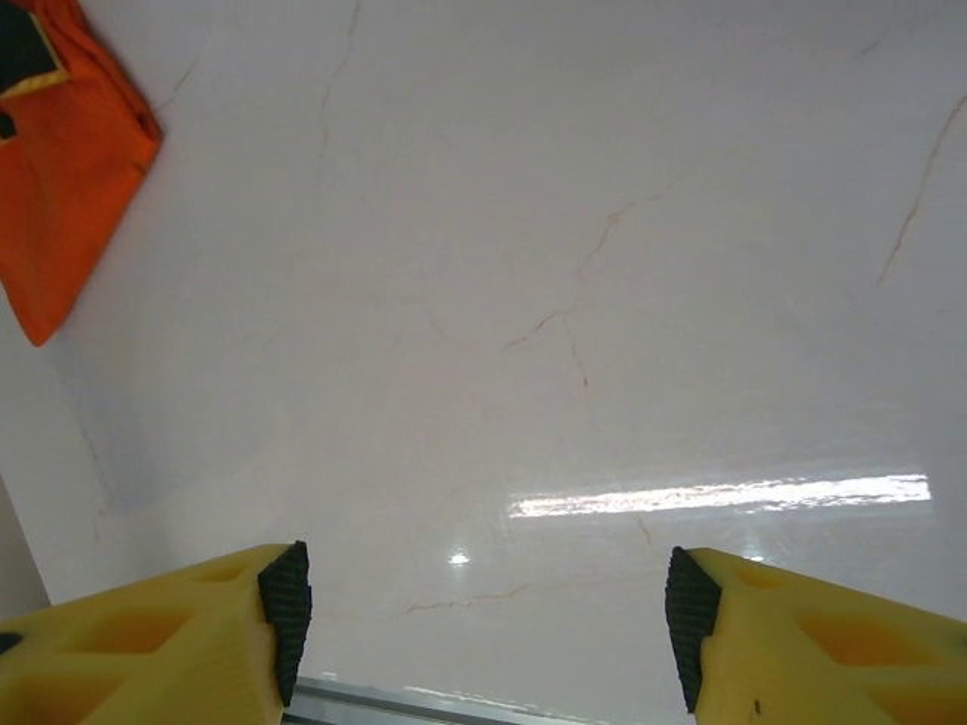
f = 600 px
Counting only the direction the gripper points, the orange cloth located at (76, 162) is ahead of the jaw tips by 14 in.
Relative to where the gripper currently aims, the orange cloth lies 11 in left and 1 in up.
